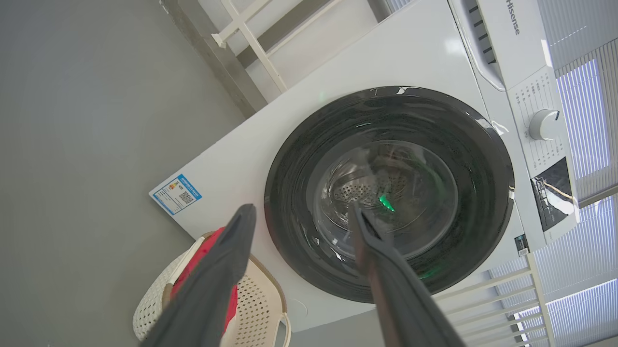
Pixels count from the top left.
the control knob at (542,124) width across - 50 millimetres
camera range to the control knob at (542,124) - 379 millimetres
